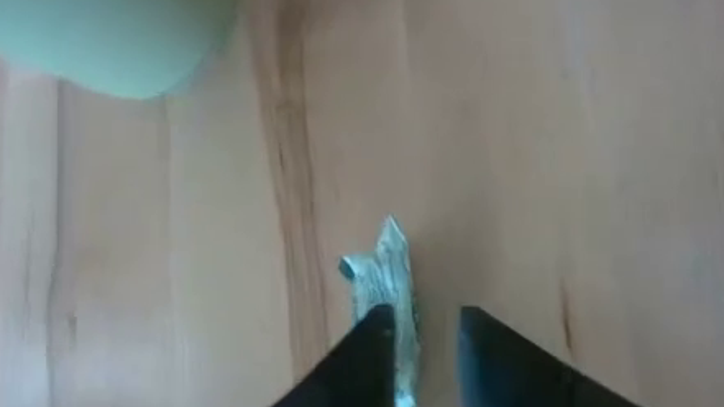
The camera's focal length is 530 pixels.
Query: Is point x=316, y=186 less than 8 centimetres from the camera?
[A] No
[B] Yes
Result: A
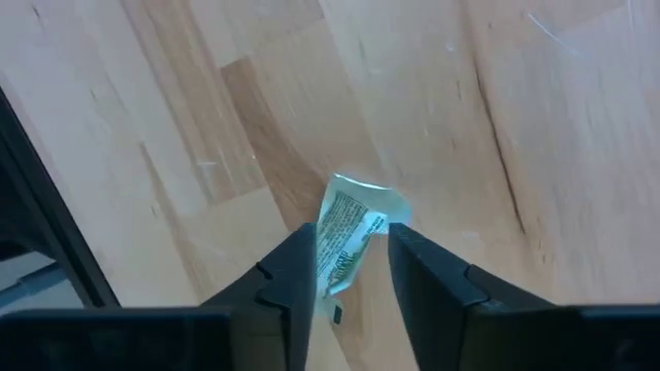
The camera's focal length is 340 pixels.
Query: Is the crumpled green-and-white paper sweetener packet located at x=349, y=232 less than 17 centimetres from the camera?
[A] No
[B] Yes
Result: B
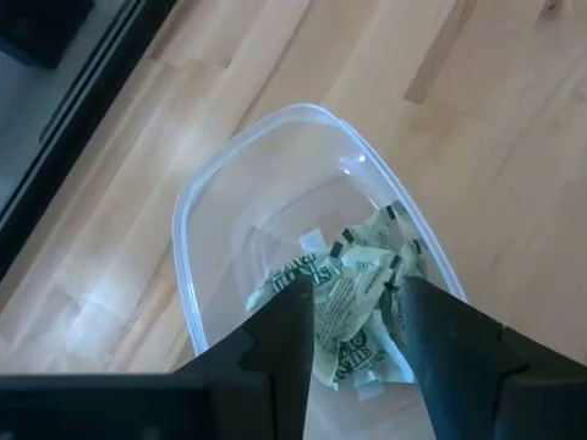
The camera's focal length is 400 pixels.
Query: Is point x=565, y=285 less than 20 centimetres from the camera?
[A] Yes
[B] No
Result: A
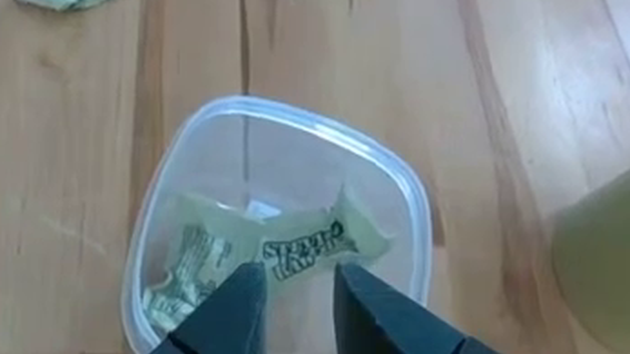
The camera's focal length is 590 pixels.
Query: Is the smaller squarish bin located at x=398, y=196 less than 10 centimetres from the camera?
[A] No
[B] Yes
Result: A
